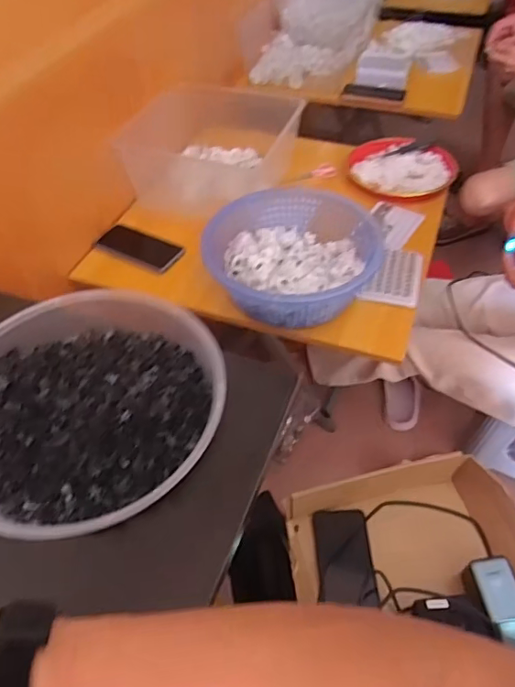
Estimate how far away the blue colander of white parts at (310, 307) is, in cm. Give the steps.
Edge pixels: (200, 250), (385, 250)
Real span: about 30.5 cm
Span in pixels = 385 - 200 = 185 px
Focal length: about 530 px
Depth = focal length * real span / span in pixels = 530 * 30.5 / 185 = 87.4 cm
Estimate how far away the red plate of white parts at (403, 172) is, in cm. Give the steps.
Edge pixels: (347, 168), (458, 168)
Real span: about 23.9 cm
Span in pixels = 458 - 347 = 111 px
Depth = focal length * real span / span in pixels = 530 * 23.9 / 111 = 114.1 cm
